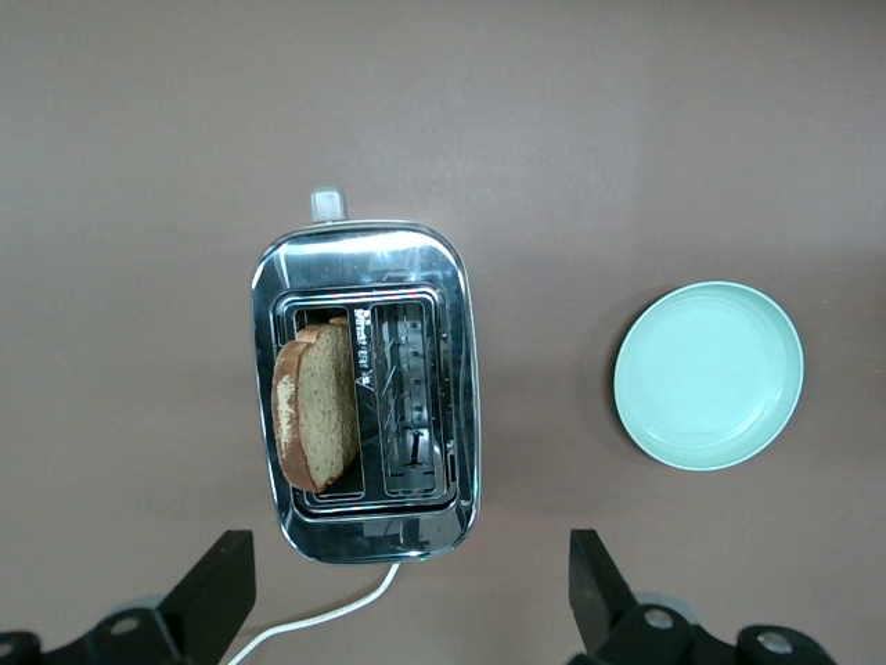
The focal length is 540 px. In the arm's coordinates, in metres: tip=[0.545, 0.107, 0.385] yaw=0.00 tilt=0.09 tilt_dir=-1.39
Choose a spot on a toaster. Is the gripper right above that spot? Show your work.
Toaster: at (404, 504)
Going straight down, the gripper lands at: (427, 374)
Offset right in the picture ≈ -0.019 m
Offset up in the picture ≈ -0.098 m
Picture right, in the arm's axes = (cos(yaw), sin(yaw)) = (cos(0.00), sin(0.00)) = (1.000, 0.000)
Picture up, in the arm's axes = (-sin(yaw), cos(yaw)) = (0.000, 1.000)
Move = offset right × picture right + offset up × picture up = -0.019 × (1.000, 0.000) + (-0.098) × (0.000, 1.000) = (-0.019, -0.098) m
New position = tip + move = (0.545, 0.107) + (-0.019, -0.098) = (0.526, 0.009) m
Distance to move = √((-0.019)² + (-0.098)²) = 0.100 m
Lined up (within 0.02 m)? 0.100 ≥ 0.02, so no
